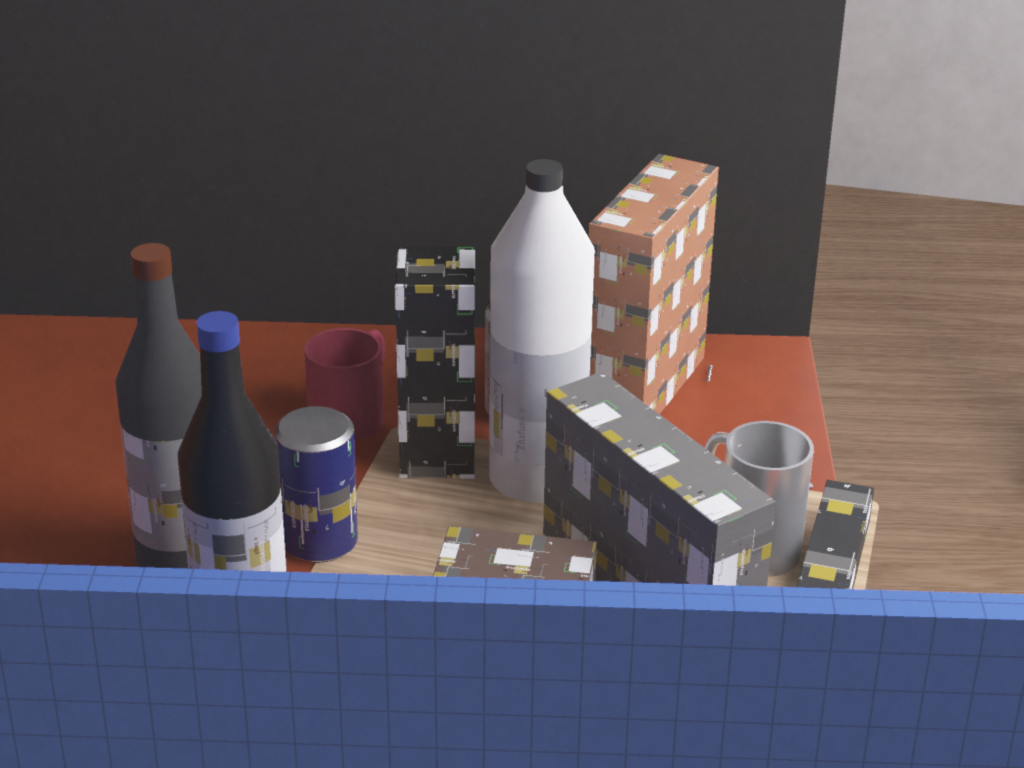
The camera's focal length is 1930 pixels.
Checking: how far is the bottle at (156, 411) from the surface at (602, 370) in m? Leave out the unit. 0.46
Camera-wise, the can at (317, 483) or the surface at (842, 473), which is closer? can at (317, 483)
I'd like to know the distance between the mug at (347, 376) and the can at (317, 483). In m, please. Leave out the unit. 0.19
How far off is the bottle at (156, 411) from whoever took this picture in m? Leave out the unit. 1.53
